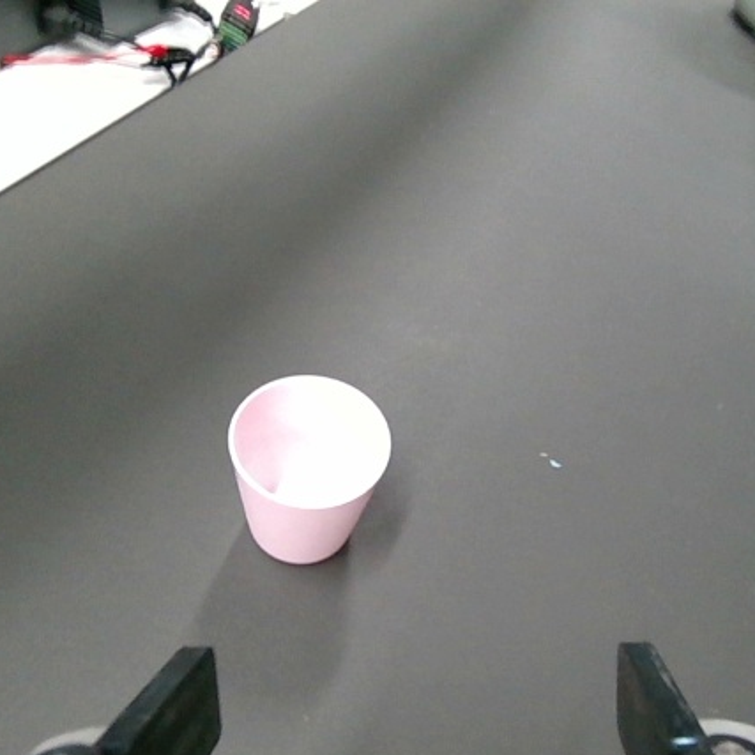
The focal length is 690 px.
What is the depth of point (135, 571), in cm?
34.8
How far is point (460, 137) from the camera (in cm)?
68.0
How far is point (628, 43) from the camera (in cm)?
94.0
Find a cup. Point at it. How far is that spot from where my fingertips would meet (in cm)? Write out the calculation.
Where the fingertips would meet: pixel (420, 691), depth ≈ 16.4 cm
Cup: pixel (308, 467), depth ≈ 38.4 cm
Forward = object depth − fingertip depth = 38.4 − 16.4 = 22.0 cm
Right of the fingertips ≈ -7.7 cm
Down from the fingertips ≈ -4.2 cm
Distance = √(forward² + right² + down²) = √(22.0² + (-7.7)² + (-4.2)²) = 23.7 cm
